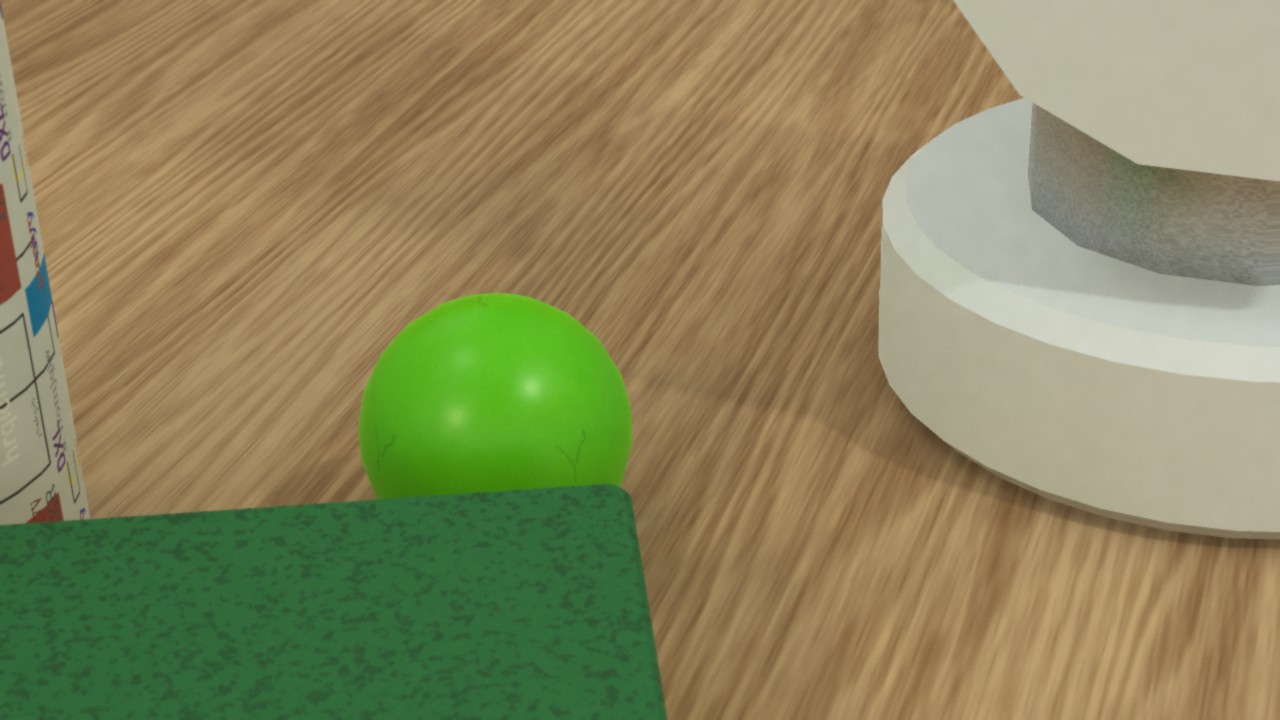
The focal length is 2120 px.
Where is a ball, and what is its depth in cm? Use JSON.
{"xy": [493, 403], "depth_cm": 31.4}
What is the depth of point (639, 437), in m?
0.375
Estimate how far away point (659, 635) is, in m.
0.322
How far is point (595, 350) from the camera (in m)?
0.328
